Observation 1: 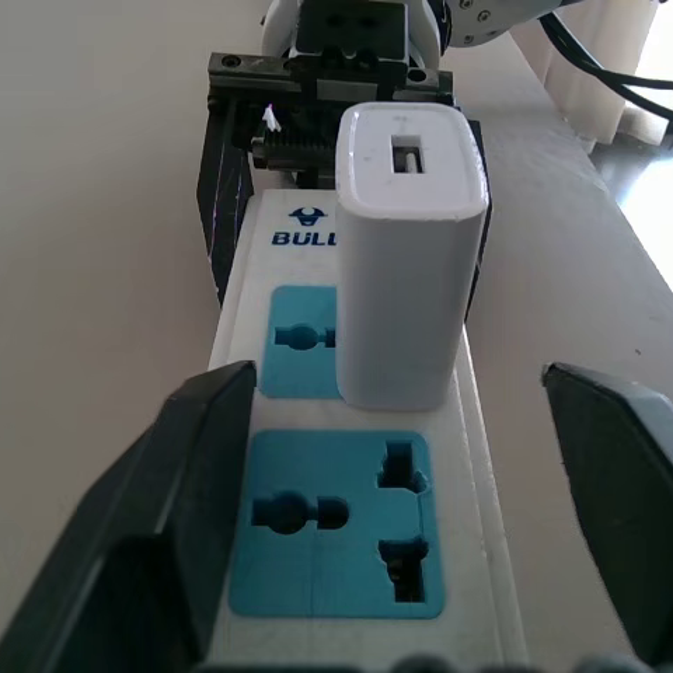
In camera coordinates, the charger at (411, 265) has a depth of 3.3 inches.
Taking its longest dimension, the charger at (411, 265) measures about 2.2 inches.
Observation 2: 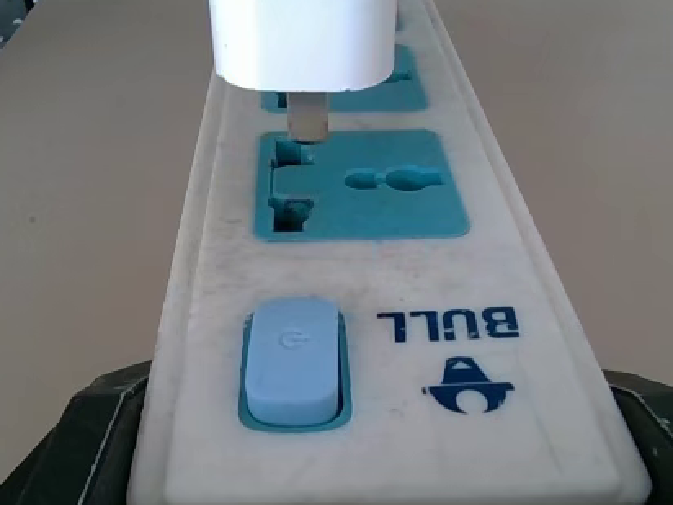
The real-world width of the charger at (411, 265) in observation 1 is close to 0.9 inches.
